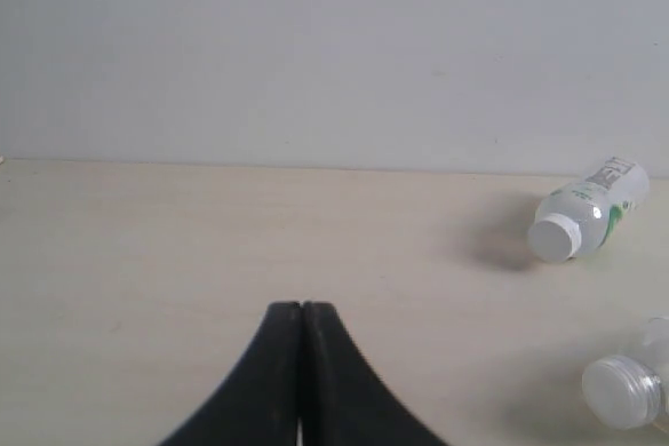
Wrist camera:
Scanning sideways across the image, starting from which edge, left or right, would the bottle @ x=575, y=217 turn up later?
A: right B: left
B
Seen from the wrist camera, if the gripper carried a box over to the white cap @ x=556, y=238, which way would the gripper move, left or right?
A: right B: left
A
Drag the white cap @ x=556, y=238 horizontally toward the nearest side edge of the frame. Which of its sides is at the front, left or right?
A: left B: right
B
